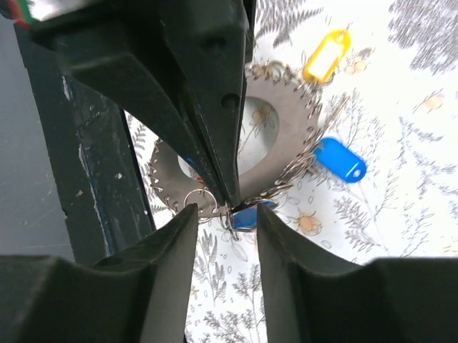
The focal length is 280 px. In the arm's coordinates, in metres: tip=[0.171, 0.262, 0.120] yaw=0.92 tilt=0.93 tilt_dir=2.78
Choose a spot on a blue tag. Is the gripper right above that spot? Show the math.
Blue tag: at (245, 219)
Spot straight below the gripper: (236, 207)
Error right in the picture ≈ -0.001 m
Error up in the picture ≈ -0.009 m
Picture right, in the arm's axes = (cos(yaw), sin(yaw)) = (cos(0.92), sin(0.92)) = (0.606, 0.796)
Picture up, in the arm's axes = (-sin(yaw), cos(yaw)) = (-0.796, 0.606)
Move = error right × picture right + error up × picture up = -0.001 × (0.606, 0.796) + (-0.009) × (-0.796, 0.606) = (0.007, -0.006) m
New position = tip + move = (0.171, 0.262) + (0.007, -0.006) = (0.178, 0.256) m
Length of the move = √(0.007² + (-0.006)²) = 0.009 m
Lined up (within 0.02 m)? 0.009 < 0.02, so yes
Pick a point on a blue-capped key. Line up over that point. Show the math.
Blue-capped key: at (333, 155)
Spot straight below the gripper: (236, 207)
Error right in the picture ≈ 0.053 m
Error up in the picture ≈ 0.035 m
Picture right, in the arm's axes = (cos(yaw), sin(yaw)) = (cos(0.92), sin(0.92)) = (0.606, 0.796)
Picture up, in the arm's axes = (-sin(yaw), cos(yaw)) = (-0.796, 0.606)
Move = error right × picture right + error up × picture up = 0.053 × (0.606, 0.796) + 0.035 × (-0.796, 0.606) = (0.004, 0.063) m
New position = tip + move = (0.171, 0.262) + (0.004, 0.063) = (0.175, 0.325) m
Length of the move = √(0.004² + 0.063²) = 0.063 m
Already lined up (within 0.02 m)? 0.063 ≥ 0.02, so no
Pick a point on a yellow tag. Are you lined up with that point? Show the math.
Yellow tag: at (333, 48)
Spot straight below the gripper: (236, 207)
Error right in the picture ≈ 0.052 m
Error up in the picture ≈ 0.125 m
Picture right, in the arm's axes = (cos(yaw), sin(yaw)) = (cos(0.92), sin(0.92)) = (0.606, 0.796)
Picture up, in the arm's axes = (-sin(yaw), cos(yaw)) = (-0.796, 0.606)
Move = error right × picture right + error up × picture up = 0.052 × (0.606, 0.796) + 0.125 × (-0.796, 0.606) = (-0.068, 0.117) m
New position = tip + move = (0.171, 0.262) + (-0.068, 0.117) = (0.103, 0.379) m
Length of the move = √((-0.068)² + 0.117²) = 0.135 m
Lined up (within 0.02 m)? 0.135 ≥ 0.02, so no
